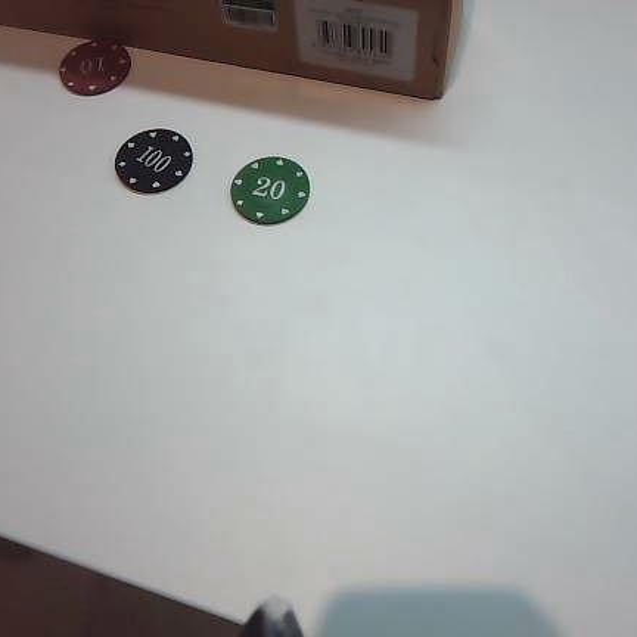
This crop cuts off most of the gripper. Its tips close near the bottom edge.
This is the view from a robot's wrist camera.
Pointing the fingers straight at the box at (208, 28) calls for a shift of 6 centimeters left and 4 centimeters up.
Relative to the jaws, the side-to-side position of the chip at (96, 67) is 13 centimeters left.
